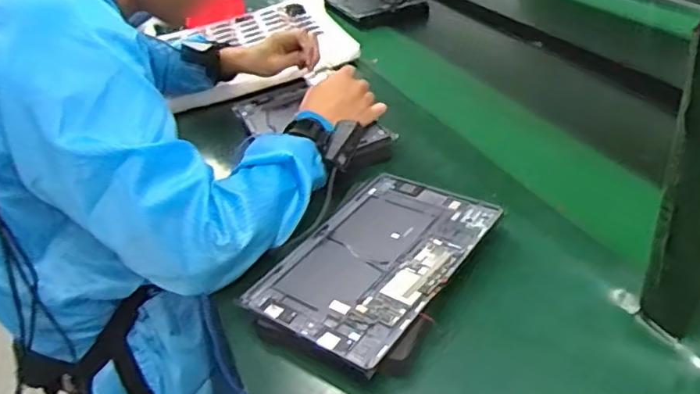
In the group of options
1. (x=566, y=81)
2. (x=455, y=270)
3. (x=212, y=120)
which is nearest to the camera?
(x=455, y=270)

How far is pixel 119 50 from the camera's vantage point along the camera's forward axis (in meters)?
0.594

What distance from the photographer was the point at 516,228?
2.103 ft

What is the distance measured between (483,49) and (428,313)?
1.061 m

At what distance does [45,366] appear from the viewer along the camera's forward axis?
2.500 feet

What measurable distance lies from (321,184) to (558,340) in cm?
31.0

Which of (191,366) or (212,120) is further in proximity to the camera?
(212,120)

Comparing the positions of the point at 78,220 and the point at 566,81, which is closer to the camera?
the point at 78,220

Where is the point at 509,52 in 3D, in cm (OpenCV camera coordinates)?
(40.3, -36.4, 153.4)

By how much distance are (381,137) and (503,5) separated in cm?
90.4

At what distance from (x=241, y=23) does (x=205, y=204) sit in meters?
0.714

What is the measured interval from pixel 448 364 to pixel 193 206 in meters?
0.286

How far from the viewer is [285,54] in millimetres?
897

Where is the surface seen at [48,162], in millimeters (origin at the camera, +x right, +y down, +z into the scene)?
(-286, -33, 567)

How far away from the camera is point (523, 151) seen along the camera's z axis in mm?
1791

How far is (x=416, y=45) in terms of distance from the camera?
1.328 meters

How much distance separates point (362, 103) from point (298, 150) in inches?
6.26

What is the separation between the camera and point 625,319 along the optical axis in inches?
21.46

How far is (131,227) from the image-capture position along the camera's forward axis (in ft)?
1.998

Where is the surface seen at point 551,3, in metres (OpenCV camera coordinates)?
(0.524, -0.502, 1.577)

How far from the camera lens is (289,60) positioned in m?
0.908

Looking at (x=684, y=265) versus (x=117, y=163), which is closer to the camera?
(x=684, y=265)

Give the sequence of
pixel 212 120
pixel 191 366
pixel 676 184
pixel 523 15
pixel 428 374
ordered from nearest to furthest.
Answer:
pixel 676 184 → pixel 428 374 → pixel 191 366 → pixel 212 120 → pixel 523 15
